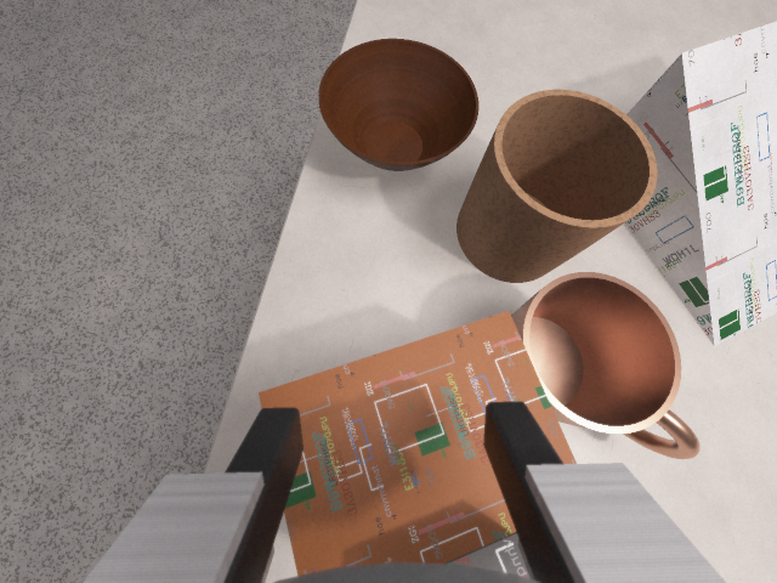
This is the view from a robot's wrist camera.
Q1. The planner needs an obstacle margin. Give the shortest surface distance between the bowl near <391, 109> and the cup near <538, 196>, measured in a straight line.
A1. Roughly 1.8 cm

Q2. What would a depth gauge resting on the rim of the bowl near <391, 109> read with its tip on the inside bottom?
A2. Roughly 4.9 cm

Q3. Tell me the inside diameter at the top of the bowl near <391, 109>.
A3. Roughly 11.3 cm

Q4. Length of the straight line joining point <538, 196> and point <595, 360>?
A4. Roughly 13.9 cm

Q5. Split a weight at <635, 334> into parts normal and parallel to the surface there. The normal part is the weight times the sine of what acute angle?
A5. Roughly 4°

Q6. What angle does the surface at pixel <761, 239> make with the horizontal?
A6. Roughly 30°

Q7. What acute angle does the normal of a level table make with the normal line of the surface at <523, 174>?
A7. Roughly 88°

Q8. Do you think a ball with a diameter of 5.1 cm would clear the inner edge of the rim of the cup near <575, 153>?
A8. Yes

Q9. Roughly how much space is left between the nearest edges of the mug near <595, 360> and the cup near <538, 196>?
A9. Roughly 1.8 cm

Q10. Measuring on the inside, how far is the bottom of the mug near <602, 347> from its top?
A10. Roughly 7.1 cm

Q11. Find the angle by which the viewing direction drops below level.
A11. Roughly 72°

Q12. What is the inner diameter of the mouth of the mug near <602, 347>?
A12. Roughly 7.8 cm

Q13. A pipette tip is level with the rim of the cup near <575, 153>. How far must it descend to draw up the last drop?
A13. Roughly 9.2 cm

